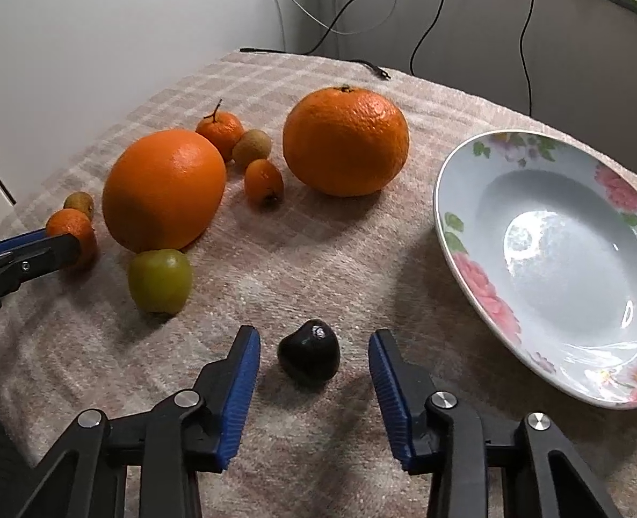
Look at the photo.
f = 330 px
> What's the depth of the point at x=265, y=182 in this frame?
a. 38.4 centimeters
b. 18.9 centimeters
b
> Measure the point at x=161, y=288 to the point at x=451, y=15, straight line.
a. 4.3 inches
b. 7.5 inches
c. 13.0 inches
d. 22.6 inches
d
